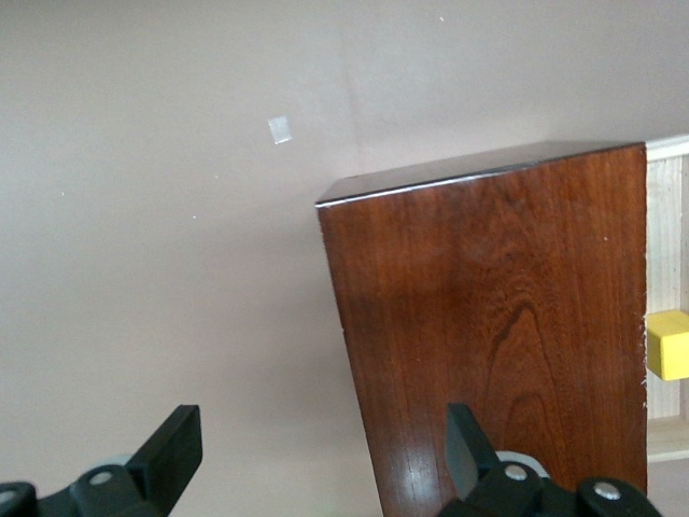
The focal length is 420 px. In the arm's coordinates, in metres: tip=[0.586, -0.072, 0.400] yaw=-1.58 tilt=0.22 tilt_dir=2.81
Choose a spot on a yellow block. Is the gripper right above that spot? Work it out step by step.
Yellow block: at (669, 327)
Where the gripper would land: (351, 267)
Gap right in the picture ≈ 0.307 m
Gap up in the picture ≈ -0.079 m
Picture right, in the arm's axes = (cos(yaw), sin(yaw)) = (cos(-1.58), sin(-1.58)) = (-0.009, -1.000)
Picture up, in the arm's axes = (-sin(yaw), cos(yaw)) = (1.000, -0.009)
Move = gap right × picture right + gap up × picture up = 0.307 × (-0.009, -1.000) + (-0.079) × (1.000, -0.009) = (-0.082, -0.306) m
New position = tip + move = (0.586, -0.072) + (-0.082, -0.306) = (0.504, -0.378) m
Length of the move = √((-0.082)² + (-0.306)²) = 0.317 m
Lined up (within 0.02 m)? 0.317 ≥ 0.02, so no
